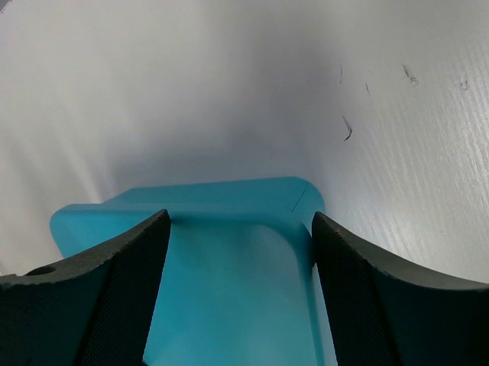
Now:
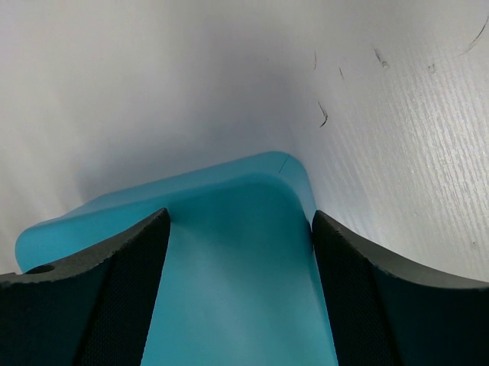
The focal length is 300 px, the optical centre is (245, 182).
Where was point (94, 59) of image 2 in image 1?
[131, 71]
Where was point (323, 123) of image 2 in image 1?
[347, 138]
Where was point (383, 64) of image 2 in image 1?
[412, 80]
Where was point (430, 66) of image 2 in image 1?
[463, 83]
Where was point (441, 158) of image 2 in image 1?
[471, 178]
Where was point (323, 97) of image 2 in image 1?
[348, 111]
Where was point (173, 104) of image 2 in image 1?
[202, 114]
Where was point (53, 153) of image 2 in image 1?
[94, 155]
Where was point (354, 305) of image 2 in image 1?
on the gripper
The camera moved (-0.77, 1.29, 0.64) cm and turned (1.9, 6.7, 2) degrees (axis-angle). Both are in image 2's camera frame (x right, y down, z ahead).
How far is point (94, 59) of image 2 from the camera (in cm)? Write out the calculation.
Same point in image 1: (131, 71)
Lens distortion: small
With the camera's turn undone = (131, 71) rotated by (-1.9, -6.7, -2) degrees = (87, 81)
Parallax in y = 81 - 59 = 22 px
Pixels from centre = 81 - 182 = -101 px
Depth = (focal length × move down - pixels from centre × move ahead) / parallax = (300 × 1.29 - (-101) × 0.64) / 22 = (387 - (-64.64)) / 22 = 451.64 / 22 = 20.5 cm
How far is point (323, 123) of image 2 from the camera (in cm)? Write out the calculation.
Same point in image 1: (347, 138)
Lens distortion: small
With the camera's turn undone = (347, 138) rotated by (-1.9, -6.7, -2) degrees = (307, 147)
Parallax in y = 147 - 123 = 24 px
Pixels from centre = 147 - 182 = -35 px
Depth = (focal length × move down - pixels from centre × move ahead) / parallax = (300 × 1.29 - (-35) × 0.64) / 24 = (387 - (-22.4)) / 24 = 409.4 / 24 = 17.1 cm
